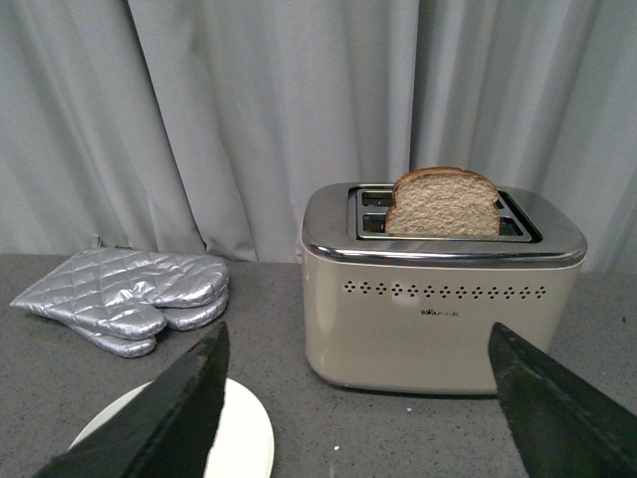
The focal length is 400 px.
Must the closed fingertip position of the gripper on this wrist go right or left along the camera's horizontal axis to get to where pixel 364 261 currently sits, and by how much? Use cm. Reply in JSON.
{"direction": "right", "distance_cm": 2.9}

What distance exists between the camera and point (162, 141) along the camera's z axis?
54.0 centimetres

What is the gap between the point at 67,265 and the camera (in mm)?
558

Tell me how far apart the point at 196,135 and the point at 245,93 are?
0.09m

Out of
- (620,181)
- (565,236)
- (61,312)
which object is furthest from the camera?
(620,181)

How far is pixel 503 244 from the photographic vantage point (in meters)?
0.32

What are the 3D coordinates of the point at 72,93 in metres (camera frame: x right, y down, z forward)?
(-0.326, -0.199, 0.519)

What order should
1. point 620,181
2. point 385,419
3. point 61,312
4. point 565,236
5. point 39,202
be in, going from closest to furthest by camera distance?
point 565,236, point 385,419, point 61,312, point 620,181, point 39,202

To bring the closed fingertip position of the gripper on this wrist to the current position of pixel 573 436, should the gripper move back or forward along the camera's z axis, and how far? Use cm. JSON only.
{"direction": "back", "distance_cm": 2.9}

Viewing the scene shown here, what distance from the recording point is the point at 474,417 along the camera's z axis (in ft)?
1.27

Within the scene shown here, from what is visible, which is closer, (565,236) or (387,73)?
(565,236)

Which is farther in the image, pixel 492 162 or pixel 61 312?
pixel 492 162

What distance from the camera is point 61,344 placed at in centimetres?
48.6

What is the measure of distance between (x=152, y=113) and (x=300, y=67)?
0.21 m

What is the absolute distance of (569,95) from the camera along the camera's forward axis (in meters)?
0.52

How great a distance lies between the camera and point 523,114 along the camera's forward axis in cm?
50.8

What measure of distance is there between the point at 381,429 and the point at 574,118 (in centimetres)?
47.7

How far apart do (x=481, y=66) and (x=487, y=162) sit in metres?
0.14

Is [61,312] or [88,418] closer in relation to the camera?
[88,418]

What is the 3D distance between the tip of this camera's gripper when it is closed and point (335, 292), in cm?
24.3

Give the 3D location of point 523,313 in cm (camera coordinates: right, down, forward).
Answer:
(17.4, 5.9, 33.7)

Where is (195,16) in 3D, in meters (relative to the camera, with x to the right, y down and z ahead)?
(-0.147, -0.271, 0.468)

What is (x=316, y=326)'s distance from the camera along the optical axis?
378mm

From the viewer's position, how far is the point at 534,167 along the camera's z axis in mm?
547

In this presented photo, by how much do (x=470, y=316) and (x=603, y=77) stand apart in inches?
15.25

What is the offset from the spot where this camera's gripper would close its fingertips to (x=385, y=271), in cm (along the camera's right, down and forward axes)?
(4.7, 0.0, 22.3)

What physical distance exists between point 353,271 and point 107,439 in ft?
0.89
